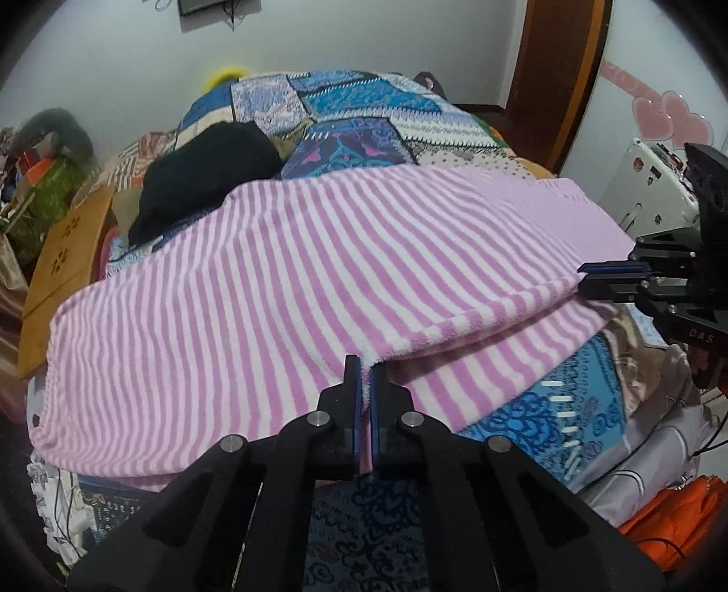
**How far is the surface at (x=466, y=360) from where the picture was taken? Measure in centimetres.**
13

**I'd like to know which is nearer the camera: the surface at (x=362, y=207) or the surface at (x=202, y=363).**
surface at (x=202, y=363)

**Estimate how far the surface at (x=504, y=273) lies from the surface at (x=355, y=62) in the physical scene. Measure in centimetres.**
173

